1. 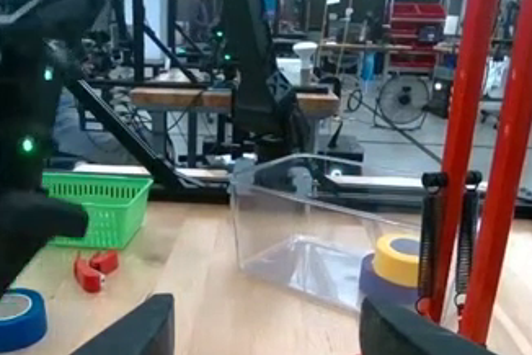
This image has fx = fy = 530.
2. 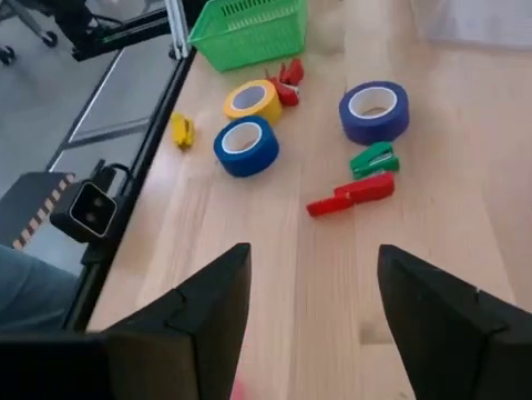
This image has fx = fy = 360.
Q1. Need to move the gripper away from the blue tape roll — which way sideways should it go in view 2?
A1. left

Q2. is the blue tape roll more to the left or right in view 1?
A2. left

